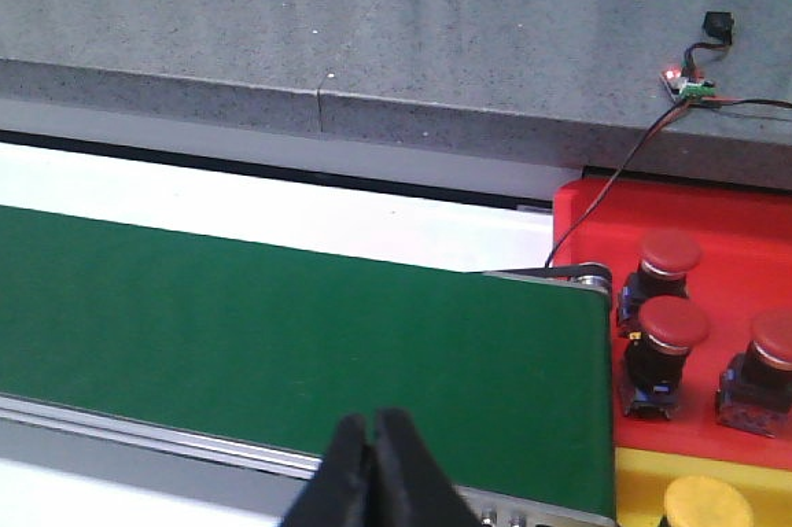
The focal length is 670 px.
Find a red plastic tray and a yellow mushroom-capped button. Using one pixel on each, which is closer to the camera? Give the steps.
Red plastic tray: at (752, 235), depth ≈ 54.1 cm
Yellow mushroom-capped button: at (710, 516), depth ≈ 29.9 cm
Comparison: 29.9 < 54.1
Closer to the camera: yellow mushroom-capped button
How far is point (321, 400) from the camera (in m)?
0.359
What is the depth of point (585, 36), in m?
0.613
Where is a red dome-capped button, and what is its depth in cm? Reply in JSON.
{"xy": [674, 320], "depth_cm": 38.5}
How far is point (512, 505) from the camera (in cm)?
31.4
